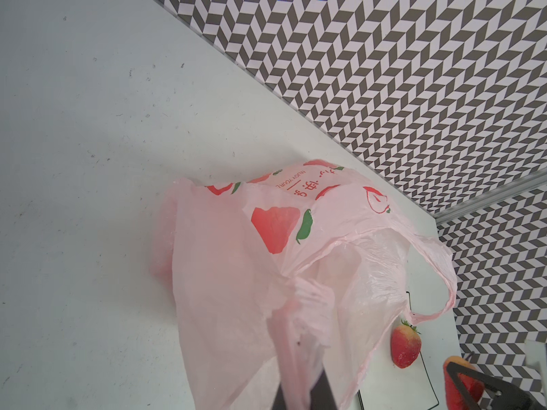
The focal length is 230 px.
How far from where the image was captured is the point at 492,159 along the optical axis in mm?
652

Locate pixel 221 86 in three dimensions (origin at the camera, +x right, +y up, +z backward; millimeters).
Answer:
(-96, 211, -470)

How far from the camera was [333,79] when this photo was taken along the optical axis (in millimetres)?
539

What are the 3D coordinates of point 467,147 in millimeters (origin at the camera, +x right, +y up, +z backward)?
(562, 158, -630)

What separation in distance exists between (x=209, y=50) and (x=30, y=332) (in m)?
0.483

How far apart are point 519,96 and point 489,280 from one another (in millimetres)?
495

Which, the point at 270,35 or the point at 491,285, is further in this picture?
the point at 491,285

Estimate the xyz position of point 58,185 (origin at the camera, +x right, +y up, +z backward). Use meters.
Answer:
(-0.236, 0.018, -0.278)

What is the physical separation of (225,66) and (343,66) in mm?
252

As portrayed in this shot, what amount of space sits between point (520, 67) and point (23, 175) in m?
0.855

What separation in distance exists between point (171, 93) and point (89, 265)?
0.896 ft

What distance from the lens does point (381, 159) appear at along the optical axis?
69.3 centimetres

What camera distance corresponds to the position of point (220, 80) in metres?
0.475

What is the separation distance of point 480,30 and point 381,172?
370 millimetres

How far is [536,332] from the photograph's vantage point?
0.524 metres

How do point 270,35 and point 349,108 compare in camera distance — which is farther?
point 349,108

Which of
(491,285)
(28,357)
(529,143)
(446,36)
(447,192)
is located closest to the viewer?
(28,357)

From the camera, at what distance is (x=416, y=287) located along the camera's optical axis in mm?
594

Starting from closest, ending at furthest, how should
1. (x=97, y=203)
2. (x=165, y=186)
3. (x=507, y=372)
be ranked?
1. (x=97, y=203)
2. (x=165, y=186)
3. (x=507, y=372)

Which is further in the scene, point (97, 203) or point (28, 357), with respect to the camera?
point (97, 203)

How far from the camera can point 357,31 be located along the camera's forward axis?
0.468 metres

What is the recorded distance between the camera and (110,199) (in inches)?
11.72

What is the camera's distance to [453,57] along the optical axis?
0.476 m
